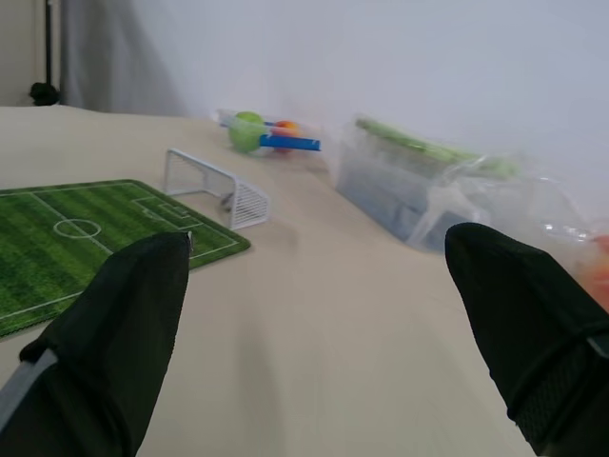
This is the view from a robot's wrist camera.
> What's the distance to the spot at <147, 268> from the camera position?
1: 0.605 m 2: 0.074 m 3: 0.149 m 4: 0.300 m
2
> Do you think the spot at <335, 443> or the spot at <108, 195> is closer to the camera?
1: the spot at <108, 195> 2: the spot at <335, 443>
2
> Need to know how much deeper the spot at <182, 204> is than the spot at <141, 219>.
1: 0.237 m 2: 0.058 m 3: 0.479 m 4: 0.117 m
2
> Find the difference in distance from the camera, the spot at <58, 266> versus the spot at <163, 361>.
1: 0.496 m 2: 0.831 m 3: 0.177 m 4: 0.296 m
3
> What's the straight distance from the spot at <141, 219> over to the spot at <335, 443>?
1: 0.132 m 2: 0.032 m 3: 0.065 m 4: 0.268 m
4
